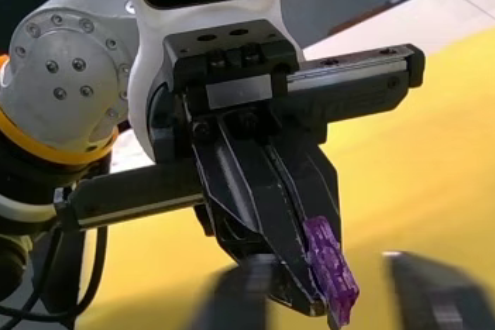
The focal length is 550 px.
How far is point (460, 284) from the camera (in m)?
0.082
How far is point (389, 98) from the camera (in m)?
0.180
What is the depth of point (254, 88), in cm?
15.8
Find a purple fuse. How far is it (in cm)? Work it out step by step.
Location: (336, 282)
Endpoints: (314, 217), (349, 321)
Span in pixels = √((349 − 314)² + (321 − 217)²) = 110 px
Real span ≈ 2.3 cm
Distance from the camera = focal length × real span / span in pixels = 550 × 2.3 / 110 = 11.5 cm
